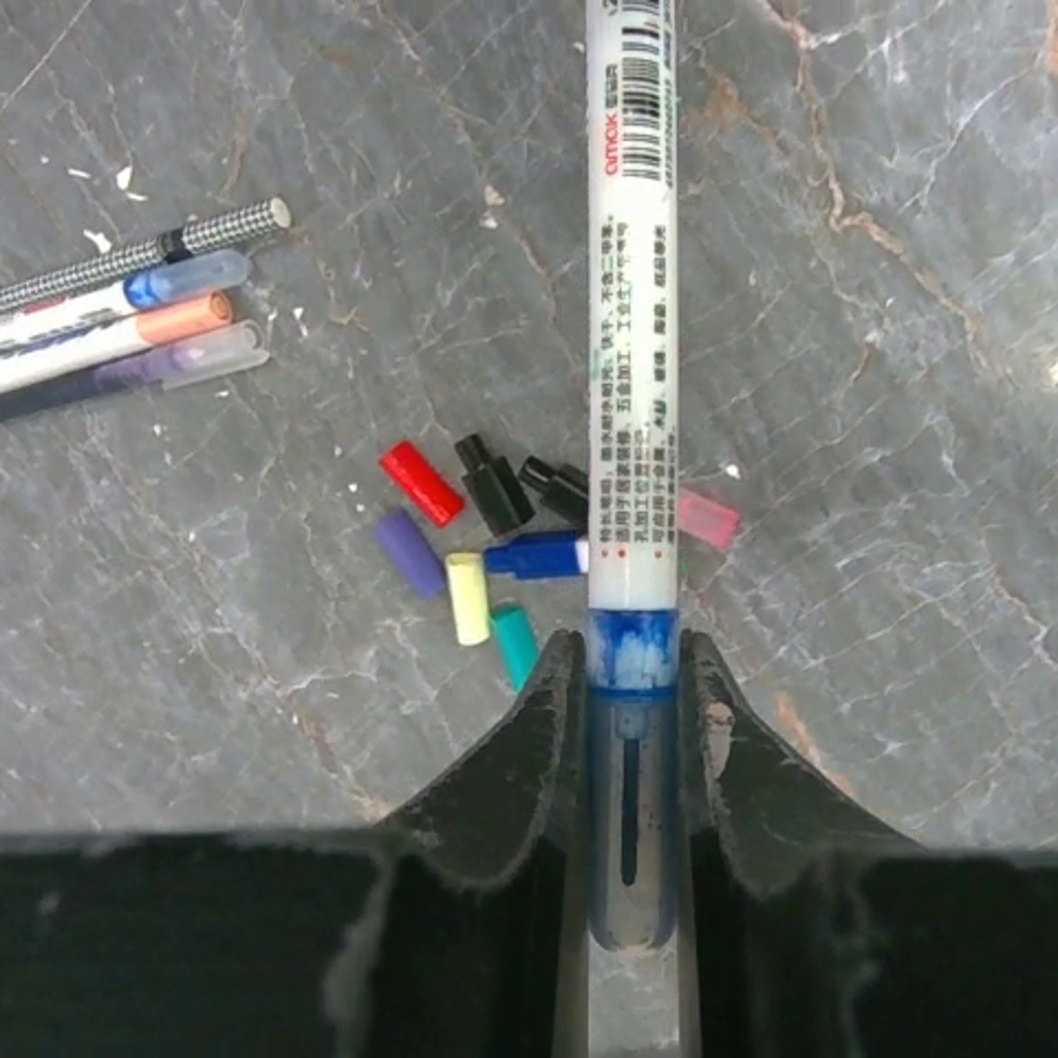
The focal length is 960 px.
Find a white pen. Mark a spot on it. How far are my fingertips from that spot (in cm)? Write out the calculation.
Where the fingertips would meet: pixel (637, 651), depth ≈ 14.9 cm
White pen: pixel (627, 331), depth ≈ 11.5 cm
Forward = object depth - fingertip depth = 11.5 - 14.9 = -3.4 cm
Right of the fingertips ≈ -0.1 cm
Down from the fingertips ≈ -4.3 cm
Distance = sqrt(forward^2 + right^2 + down^2) = sqrt((-3.4)^2 + (-0.1)^2 + (-4.3)^2) = 5.5 cm
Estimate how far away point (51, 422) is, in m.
0.35
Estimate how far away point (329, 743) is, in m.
0.37
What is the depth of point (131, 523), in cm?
35.6
